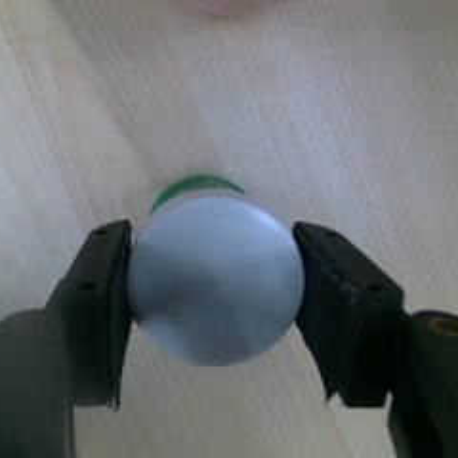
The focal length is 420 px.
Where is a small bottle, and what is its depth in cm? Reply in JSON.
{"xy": [216, 271], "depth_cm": 8.7}
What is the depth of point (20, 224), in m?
0.158
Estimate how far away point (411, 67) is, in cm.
14.2
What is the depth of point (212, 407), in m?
0.176
